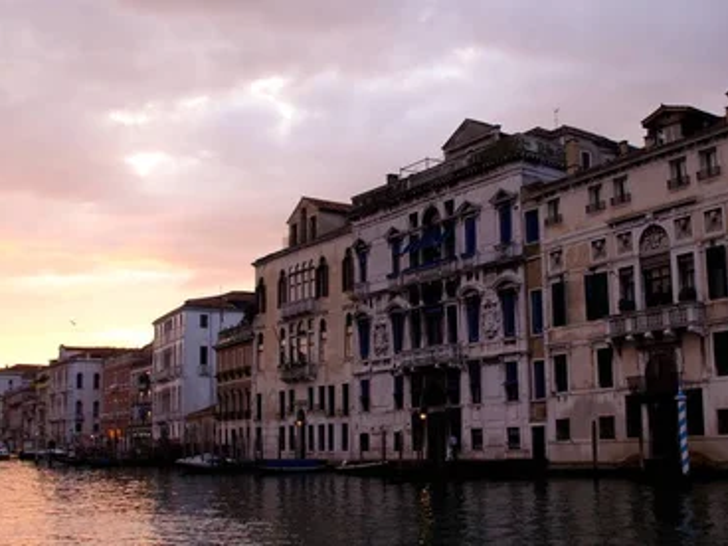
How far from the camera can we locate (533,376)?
37.9 m

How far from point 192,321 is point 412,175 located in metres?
31.0

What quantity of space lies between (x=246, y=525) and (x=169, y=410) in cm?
5443

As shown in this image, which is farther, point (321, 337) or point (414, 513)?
point (321, 337)

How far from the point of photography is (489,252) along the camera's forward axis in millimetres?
39809

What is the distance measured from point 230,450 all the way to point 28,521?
1413 inches

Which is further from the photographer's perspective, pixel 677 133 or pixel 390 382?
pixel 390 382

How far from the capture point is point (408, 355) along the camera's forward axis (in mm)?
43661

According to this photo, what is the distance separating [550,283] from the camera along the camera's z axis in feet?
122

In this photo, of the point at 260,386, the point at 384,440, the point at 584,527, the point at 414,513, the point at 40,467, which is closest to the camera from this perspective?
the point at 584,527

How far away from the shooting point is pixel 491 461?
120 feet

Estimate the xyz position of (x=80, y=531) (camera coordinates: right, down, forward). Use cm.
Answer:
(-578, 527, 2216)

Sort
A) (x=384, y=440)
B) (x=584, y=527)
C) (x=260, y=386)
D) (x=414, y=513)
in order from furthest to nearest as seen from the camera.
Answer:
1. (x=260, y=386)
2. (x=384, y=440)
3. (x=414, y=513)
4. (x=584, y=527)

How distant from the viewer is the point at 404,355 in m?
44.0

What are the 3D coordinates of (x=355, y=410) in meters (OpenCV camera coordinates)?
(-0.39, 6.16, 47.88)

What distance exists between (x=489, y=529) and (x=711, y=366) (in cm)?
1471

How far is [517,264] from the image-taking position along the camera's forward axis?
38.7 m

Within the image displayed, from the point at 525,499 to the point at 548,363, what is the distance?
1182 centimetres

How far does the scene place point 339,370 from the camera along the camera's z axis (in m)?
49.8

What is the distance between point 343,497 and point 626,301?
11401mm

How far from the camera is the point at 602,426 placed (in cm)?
3453

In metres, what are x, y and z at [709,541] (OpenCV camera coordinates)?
(5.12, 3.99, 15.54)

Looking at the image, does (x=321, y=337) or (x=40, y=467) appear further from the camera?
(x=40, y=467)
